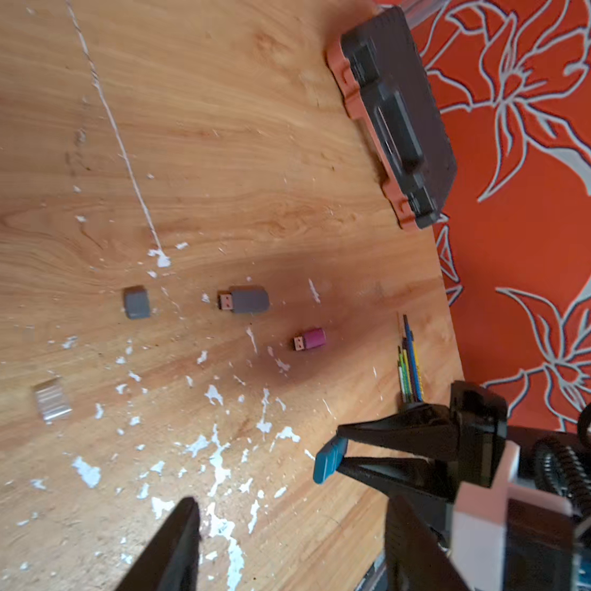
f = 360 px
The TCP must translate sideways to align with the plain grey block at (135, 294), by 105 mm to the left.
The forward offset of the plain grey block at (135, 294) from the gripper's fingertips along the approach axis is 156 mm.
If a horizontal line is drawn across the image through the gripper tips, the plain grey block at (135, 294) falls above it.
